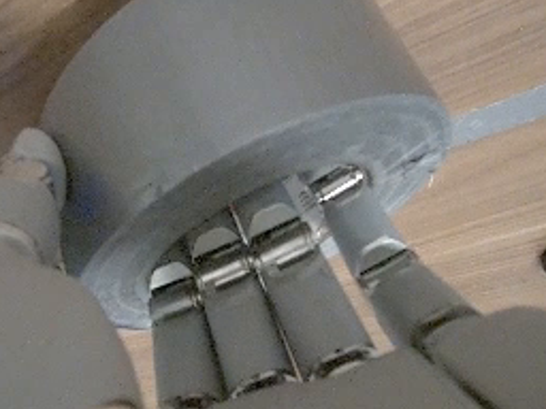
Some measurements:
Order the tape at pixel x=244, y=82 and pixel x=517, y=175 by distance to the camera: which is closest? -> the tape at pixel x=244, y=82
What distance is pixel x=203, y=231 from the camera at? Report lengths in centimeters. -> 12 cm
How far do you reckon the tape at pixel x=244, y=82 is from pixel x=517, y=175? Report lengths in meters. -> 0.22 m
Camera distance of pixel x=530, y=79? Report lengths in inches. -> 9 in
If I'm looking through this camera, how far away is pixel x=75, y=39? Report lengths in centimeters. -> 18 cm
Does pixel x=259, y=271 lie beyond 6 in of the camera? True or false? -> false
